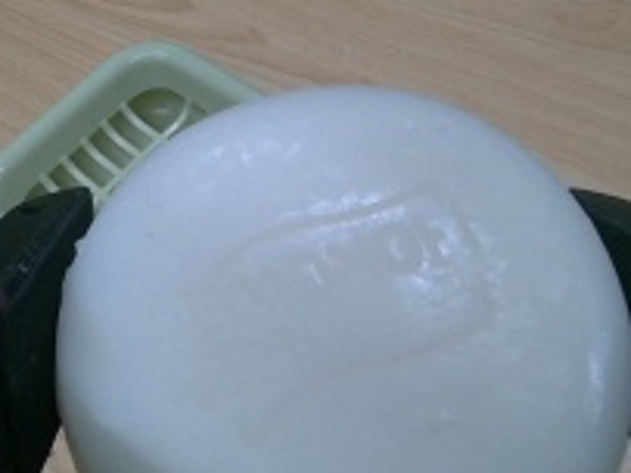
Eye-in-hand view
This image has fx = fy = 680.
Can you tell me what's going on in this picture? A rounded white object that looks like a bar of soap sits between two dark gripper fingers, above a wood-grain surface with a pale green slatted tray on it.
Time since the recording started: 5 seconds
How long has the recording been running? It has been running for 5 seconds.
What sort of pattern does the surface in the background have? It has a light brown wood-grain pattern.
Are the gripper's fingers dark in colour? Yes, they look black.
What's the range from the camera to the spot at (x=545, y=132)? 223 mm or so.
